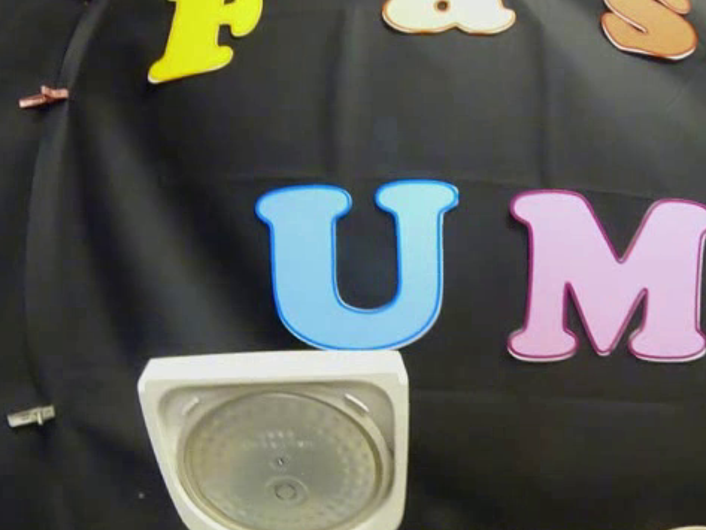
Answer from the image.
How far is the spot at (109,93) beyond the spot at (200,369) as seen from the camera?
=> 47.1 centimetres
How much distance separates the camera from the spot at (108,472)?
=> 78.9 centimetres
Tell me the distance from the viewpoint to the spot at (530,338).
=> 69.4 centimetres
